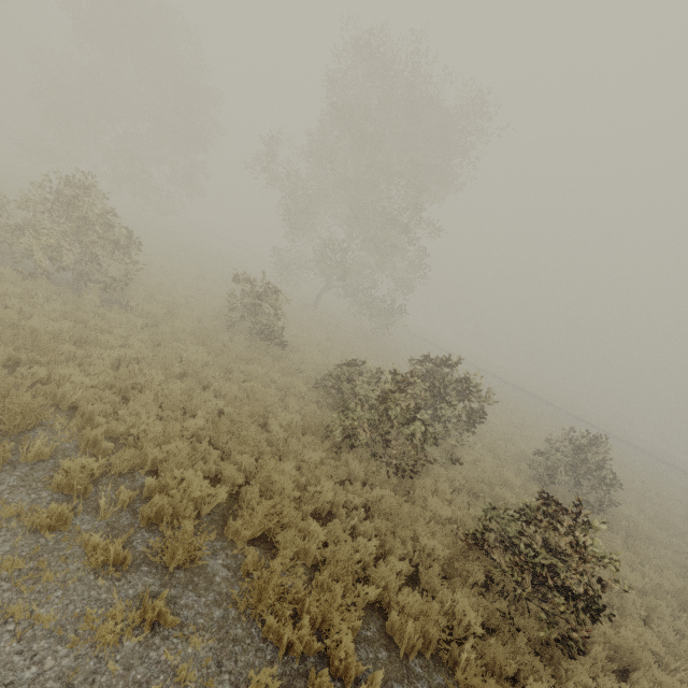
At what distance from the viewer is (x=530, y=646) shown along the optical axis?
6.36m

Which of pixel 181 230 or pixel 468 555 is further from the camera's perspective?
pixel 181 230

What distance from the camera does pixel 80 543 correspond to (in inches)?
175

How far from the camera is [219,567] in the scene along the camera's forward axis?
4973mm

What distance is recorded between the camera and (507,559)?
19.9ft

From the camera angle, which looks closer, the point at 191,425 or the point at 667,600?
the point at 191,425

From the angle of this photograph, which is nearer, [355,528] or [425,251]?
[355,528]

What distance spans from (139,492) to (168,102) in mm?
34791

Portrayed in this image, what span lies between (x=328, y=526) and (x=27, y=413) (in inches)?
214

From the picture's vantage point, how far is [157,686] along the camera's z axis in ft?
11.4

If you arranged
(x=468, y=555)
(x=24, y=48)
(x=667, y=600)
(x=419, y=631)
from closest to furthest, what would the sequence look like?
(x=419, y=631) < (x=468, y=555) < (x=667, y=600) < (x=24, y=48)

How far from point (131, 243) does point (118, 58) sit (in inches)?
918

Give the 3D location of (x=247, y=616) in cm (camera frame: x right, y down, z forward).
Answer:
(-126, 358, 452)

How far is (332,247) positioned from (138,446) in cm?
1882

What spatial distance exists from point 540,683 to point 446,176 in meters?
27.0

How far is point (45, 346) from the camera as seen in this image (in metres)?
7.54

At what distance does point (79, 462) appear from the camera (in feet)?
16.1

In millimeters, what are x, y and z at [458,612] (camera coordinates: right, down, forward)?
(1932, 4526, 5805)

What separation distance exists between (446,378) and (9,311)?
1165cm

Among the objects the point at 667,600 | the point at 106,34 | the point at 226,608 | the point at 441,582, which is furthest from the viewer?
the point at 106,34

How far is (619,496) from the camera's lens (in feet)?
54.9
